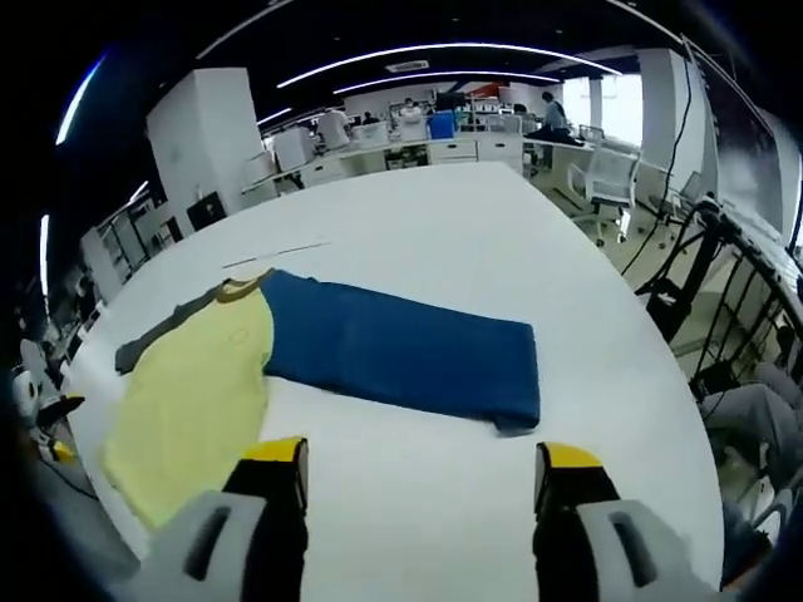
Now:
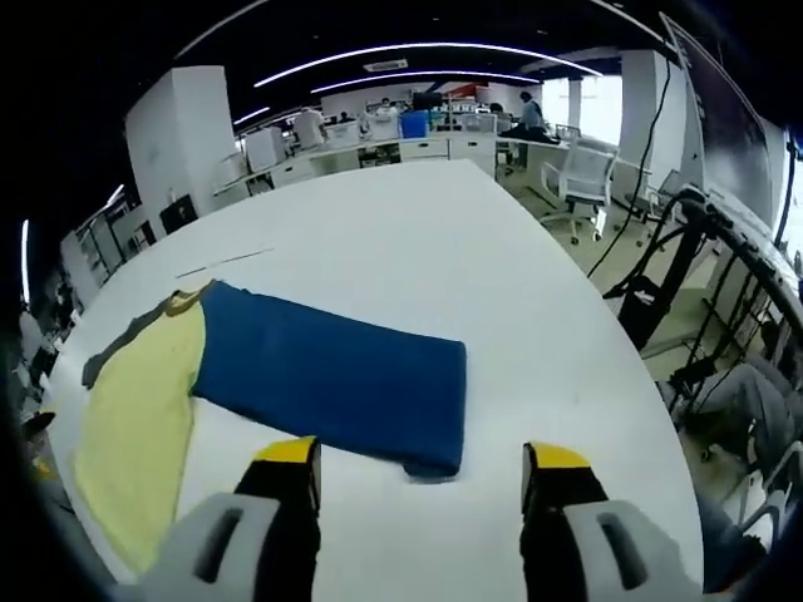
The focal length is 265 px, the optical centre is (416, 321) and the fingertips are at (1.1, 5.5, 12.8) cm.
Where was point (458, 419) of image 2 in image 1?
[533, 383]
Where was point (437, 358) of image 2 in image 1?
[507, 336]
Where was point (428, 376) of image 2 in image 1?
[502, 350]
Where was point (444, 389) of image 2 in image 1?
[516, 361]
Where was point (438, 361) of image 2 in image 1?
[508, 339]
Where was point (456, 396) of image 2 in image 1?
[528, 366]
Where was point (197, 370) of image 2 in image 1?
[270, 351]
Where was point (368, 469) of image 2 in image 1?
[457, 427]
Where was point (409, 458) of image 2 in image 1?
[496, 414]
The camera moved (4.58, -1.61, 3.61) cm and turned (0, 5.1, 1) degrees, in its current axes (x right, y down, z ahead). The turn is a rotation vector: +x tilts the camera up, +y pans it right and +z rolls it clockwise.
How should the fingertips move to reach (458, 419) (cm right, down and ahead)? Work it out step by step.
In image 1: (533, 383)
Lens distortion: too large to triangulate
Depth ≈ 16.2 cm
Right of the camera ≈ 2.7 cm
Down from the camera ≈ 6.4 cm
Offset = (right, down, depth) - fingertips = (2.7, 6.4, 16.2) - (1.1, 5.5, 12.8) = (1.6, 0.9, 3.4) cm
Would the fingertips close on that exact spot? no
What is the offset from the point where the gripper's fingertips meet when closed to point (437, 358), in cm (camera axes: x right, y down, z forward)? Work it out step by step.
In image 1: (507, 336)
Lens distortion: too large to triangulate
Depth ≈ 20.2 cm
Right of the camera = (x - centre x) · depth / focal length = (437 - 416) · 20.2 / 265 = 1.6 cm
Down from the camera = (y - centre y) · depth / focal length = (358 - 321) · 20.2 / 265 = 2.8 cm
Offset = (right, down, depth) - fingertips = (1.6, 2.8, 20.2) - (1.1, 5.5, 12.8) = (0.5, -2.7, 7.4) cm
Would the fingertips close on that exact spot? no
